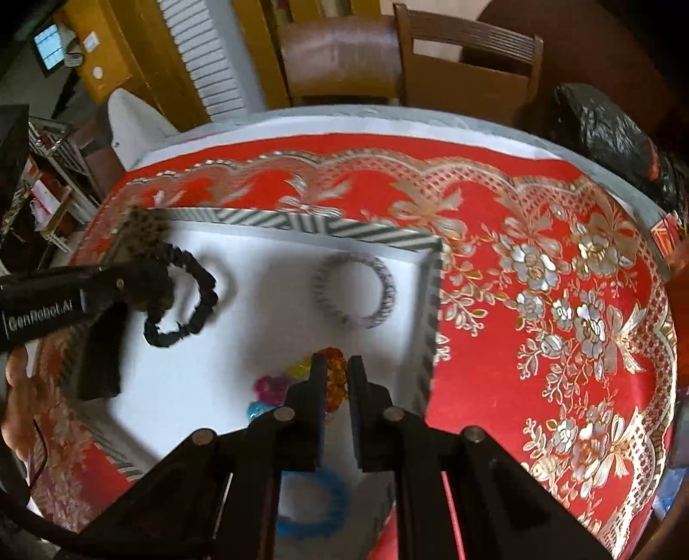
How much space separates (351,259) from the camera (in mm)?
196

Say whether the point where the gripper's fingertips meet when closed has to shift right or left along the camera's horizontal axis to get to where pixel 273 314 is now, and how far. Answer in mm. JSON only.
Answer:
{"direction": "left", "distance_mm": 44}

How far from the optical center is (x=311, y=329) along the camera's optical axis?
17.9cm

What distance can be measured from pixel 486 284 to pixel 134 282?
0.788ft

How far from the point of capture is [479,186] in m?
0.222

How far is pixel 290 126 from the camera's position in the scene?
1.020 ft

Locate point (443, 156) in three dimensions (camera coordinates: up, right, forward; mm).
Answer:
(155, 124, 247)

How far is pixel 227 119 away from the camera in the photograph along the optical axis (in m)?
0.372

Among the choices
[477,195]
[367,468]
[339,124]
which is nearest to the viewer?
[367,468]

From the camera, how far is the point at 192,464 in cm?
4.9

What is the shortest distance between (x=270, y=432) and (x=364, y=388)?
0.038m

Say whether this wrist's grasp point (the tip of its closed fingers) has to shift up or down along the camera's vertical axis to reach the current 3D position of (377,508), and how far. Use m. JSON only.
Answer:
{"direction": "down", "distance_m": 0.084}

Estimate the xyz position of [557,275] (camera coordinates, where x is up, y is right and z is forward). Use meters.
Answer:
(0.016, 0.197, 0.169)

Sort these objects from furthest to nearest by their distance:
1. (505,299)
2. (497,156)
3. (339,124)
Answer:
(339,124) → (497,156) → (505,299)

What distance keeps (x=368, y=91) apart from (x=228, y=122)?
46.9cm

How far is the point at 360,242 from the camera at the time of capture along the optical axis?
0.612 feet

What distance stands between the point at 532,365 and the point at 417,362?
95 mm

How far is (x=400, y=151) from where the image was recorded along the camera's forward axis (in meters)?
0.257

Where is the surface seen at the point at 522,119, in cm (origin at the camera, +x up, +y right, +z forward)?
(47.8, 52.2, 45.8)

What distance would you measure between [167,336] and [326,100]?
0.830 meters

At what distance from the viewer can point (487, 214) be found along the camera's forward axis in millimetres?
205

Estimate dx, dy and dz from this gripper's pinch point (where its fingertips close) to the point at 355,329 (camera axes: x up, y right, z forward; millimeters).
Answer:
(13, 14, 46)

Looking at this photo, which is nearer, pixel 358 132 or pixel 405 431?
pixel 405 431

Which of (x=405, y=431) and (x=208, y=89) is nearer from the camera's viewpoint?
(x=405, y=431)

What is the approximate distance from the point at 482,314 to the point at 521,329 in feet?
0.115

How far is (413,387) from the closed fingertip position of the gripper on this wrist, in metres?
0.051

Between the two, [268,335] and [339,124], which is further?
[339,124]
